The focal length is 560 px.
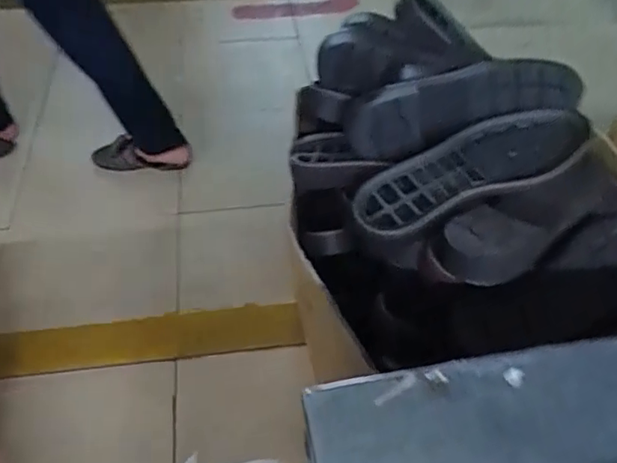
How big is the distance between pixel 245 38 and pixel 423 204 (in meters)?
1.308

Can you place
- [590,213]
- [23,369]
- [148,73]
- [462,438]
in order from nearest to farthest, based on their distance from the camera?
1. [462,438]
2. [590,213]
3. [23,369]
4. [148,73]

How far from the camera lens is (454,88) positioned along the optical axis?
0.609 meters

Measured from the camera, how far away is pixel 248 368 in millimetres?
1113

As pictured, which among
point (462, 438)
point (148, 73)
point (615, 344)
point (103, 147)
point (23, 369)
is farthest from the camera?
point (148, 73)

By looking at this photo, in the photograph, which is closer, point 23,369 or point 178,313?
point 23,369

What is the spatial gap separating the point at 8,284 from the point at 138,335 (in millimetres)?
329

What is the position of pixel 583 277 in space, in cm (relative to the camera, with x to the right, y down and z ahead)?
(27.1, 4.5, 55.5)

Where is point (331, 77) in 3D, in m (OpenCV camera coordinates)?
(0.029, -0.198, 0.723)

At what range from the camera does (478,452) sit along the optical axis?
0.313 m

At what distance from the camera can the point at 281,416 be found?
1.087m

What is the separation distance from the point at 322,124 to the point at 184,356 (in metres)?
0.625

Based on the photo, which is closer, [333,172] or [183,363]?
[333,172]

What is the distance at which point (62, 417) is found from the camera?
41.79 inches

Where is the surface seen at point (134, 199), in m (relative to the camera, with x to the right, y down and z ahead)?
(-0.450, -0.082, 1.454)

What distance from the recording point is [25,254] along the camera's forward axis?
124.6 cm

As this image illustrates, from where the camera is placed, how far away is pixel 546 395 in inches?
13.44

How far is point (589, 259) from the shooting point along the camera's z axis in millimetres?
562

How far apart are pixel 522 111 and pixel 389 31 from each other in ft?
0.621

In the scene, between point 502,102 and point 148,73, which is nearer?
point 502,102

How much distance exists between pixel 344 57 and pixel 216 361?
2.226ft

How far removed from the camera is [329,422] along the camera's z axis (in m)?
0.322

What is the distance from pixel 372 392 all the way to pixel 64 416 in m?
0.918
